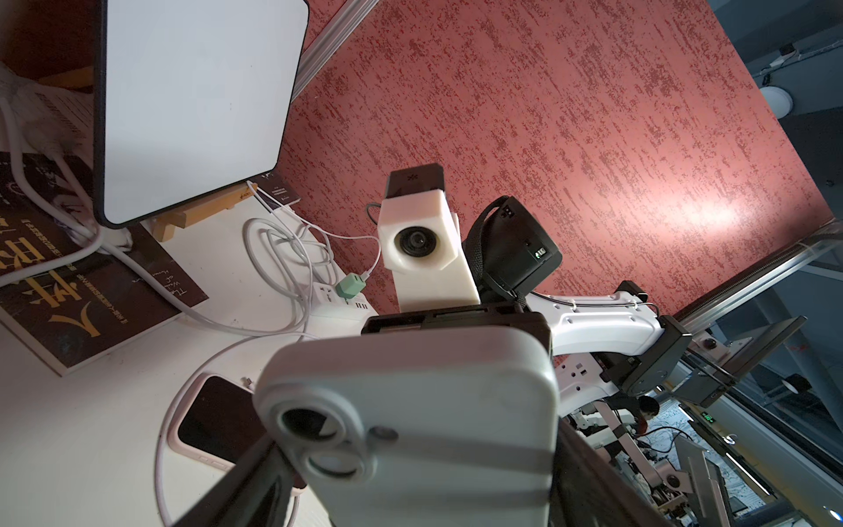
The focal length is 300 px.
I need the approach-axis distance from the fingertips to the phone at (214,427).
about 12.9 cm
The phone at (214,427) sideways from the fingers: how far?
20.1 cm left
